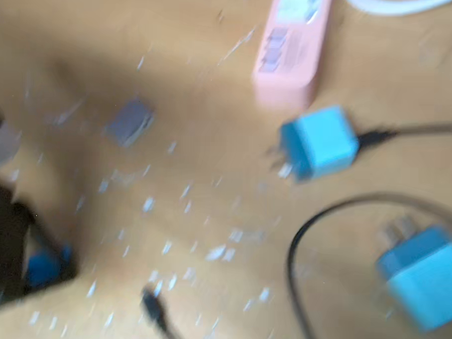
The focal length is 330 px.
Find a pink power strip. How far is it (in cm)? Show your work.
Location: (286, 65)
Opposite edges: (269, 15), (326, 26)
Size in pixels = √((326 - 269)² + (26 - 15)²) = 58 px
Physical size ≈ 4.8 cm
Depth = focal length × physical size / size in pixels = 330 × 4.8 / 58 = 27.3 cm
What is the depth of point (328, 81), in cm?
28.6
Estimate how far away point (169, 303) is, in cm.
25.1
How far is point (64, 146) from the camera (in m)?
0.33
